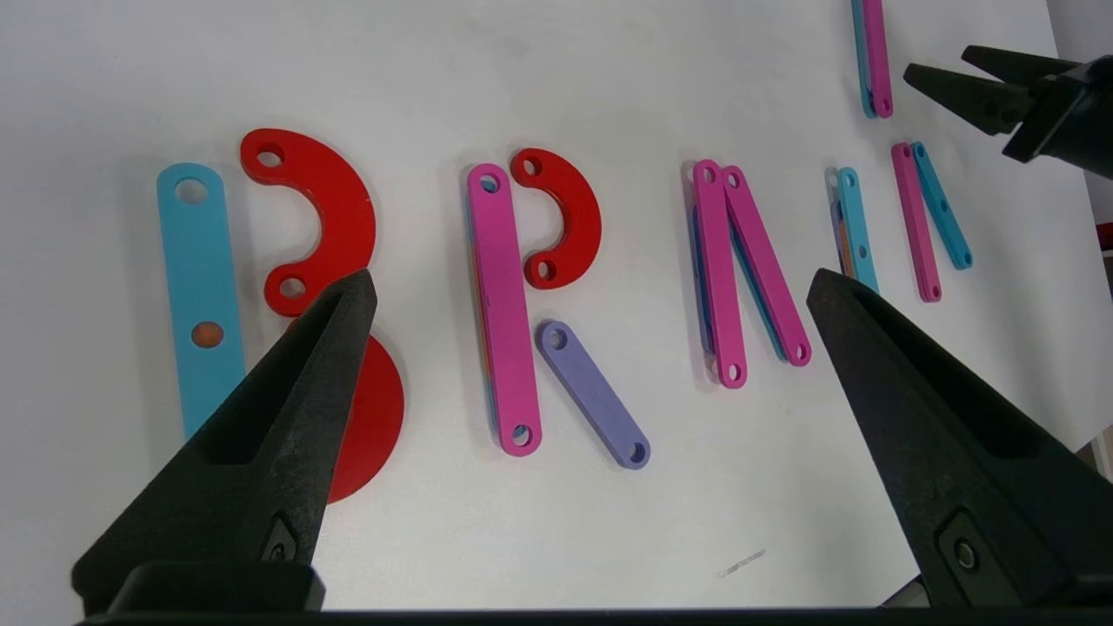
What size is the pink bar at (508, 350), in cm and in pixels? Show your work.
Real size ≈ 13.1 cm
Endpoints: (486, 163), (521, 455)
Size in pixels = √((521 - 486)² + (455 - 163)²) = 294 px
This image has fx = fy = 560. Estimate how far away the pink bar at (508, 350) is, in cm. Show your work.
Depth = focal length × real size / size in pixels = 560 × 13.1 / 294 = 25.0 cm
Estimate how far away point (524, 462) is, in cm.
25.8
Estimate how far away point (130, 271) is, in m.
0.19
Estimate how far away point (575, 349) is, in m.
0.27
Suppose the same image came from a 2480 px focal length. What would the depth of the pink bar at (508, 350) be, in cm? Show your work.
Depth = focal length × real size / size in pixels = 2480 × 13.1 / 294 = 110.5 cm
